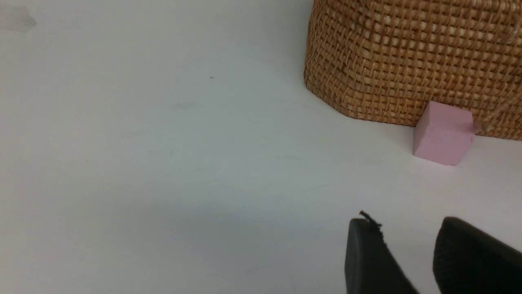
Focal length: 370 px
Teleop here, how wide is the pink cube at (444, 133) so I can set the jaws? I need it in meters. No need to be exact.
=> Around 0.04 m
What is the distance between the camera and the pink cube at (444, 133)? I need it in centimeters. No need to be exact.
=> Around 28 cm
